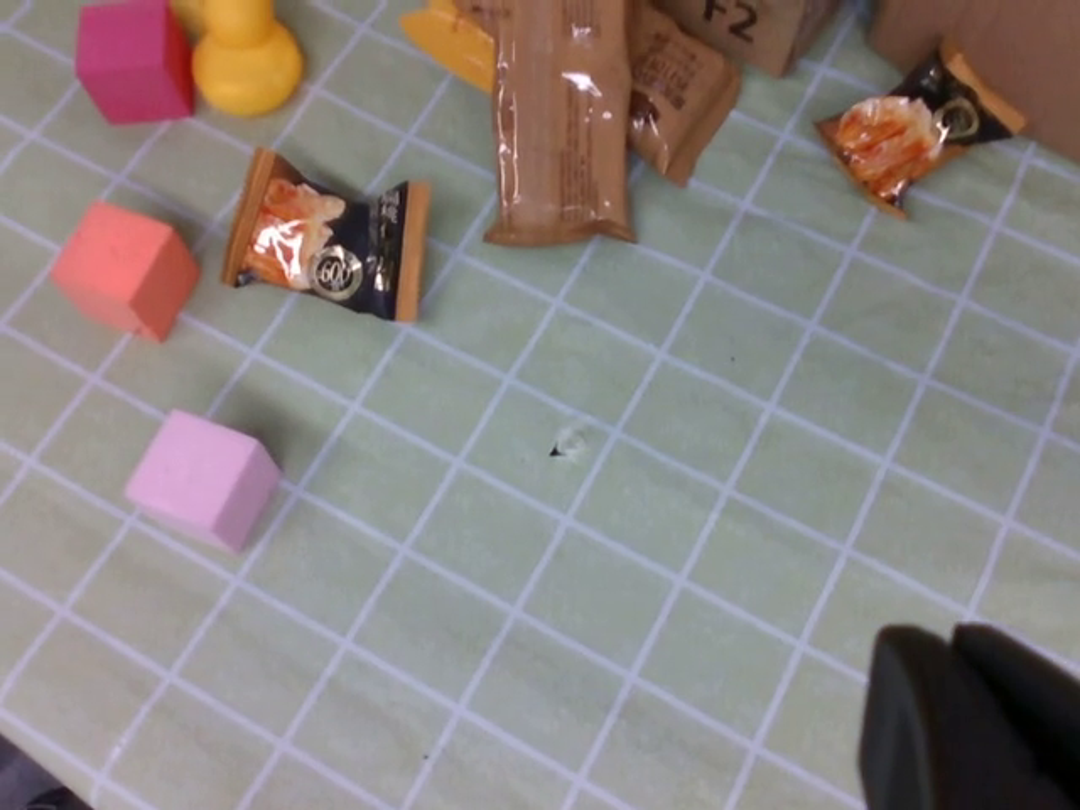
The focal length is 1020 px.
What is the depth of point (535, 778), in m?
0.360
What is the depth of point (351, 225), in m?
0.414
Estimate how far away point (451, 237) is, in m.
0.440
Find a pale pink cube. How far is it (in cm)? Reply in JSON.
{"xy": [203, 478], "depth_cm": 36.4}
